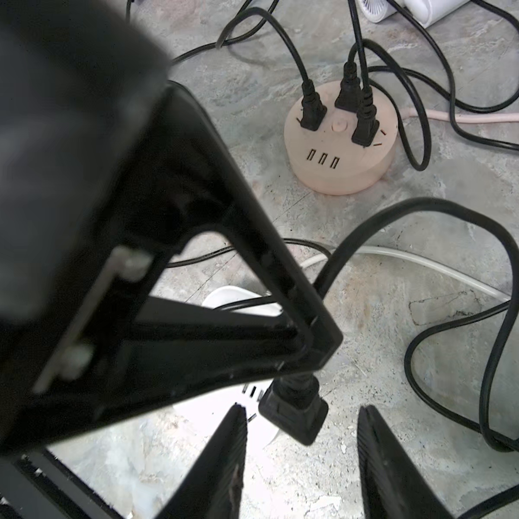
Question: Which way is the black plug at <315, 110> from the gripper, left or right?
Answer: right

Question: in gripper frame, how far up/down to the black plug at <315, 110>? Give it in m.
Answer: up 0.080m

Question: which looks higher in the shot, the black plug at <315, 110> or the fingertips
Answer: the black plug at <315, 110>

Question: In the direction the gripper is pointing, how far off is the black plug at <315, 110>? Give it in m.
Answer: 0.233m

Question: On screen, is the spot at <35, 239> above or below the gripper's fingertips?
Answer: above

